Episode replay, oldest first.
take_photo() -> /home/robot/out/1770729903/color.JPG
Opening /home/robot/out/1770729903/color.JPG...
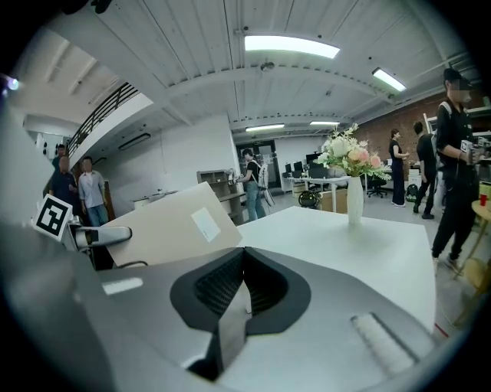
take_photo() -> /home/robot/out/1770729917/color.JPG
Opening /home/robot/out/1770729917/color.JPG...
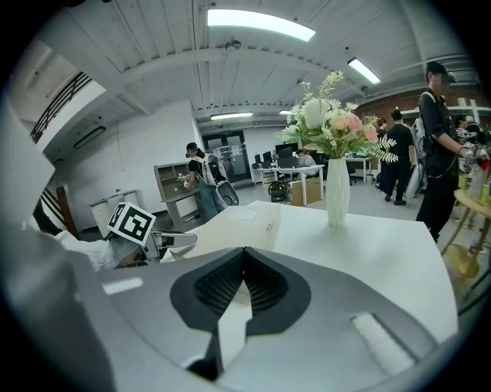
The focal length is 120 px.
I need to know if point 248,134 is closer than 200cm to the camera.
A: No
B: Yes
A
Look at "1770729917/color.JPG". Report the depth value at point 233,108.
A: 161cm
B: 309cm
B
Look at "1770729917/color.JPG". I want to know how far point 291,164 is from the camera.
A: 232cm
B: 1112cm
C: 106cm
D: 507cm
A
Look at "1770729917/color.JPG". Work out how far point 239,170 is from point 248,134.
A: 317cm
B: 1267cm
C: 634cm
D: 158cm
D
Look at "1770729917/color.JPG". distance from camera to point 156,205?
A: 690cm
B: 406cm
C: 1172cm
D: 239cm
D
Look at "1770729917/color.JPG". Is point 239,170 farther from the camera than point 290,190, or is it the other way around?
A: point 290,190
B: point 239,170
B
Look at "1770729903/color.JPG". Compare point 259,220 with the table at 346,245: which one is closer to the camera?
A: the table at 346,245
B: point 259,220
A
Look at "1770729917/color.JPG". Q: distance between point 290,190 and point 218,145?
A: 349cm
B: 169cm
A
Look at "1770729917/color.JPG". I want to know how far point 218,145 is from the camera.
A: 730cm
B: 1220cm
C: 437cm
C
